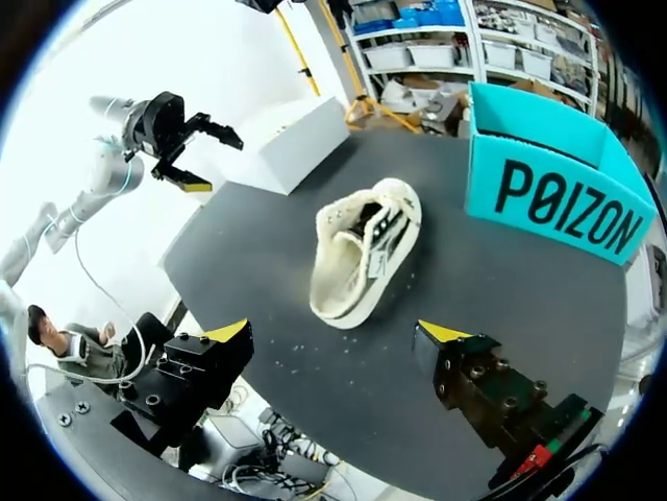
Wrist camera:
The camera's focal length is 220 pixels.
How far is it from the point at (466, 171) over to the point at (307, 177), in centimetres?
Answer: Roughly 37.8 centimeters.
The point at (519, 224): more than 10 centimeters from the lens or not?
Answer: yes
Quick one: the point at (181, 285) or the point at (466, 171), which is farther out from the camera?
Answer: The point at (181, 285) is the more distant one.
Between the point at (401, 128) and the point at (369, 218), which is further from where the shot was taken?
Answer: The point at (401, 128).
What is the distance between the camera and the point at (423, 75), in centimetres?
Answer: I'd say 167.4 centimeters.
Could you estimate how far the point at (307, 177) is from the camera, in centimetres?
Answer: It's about 54.1 centimeters away.
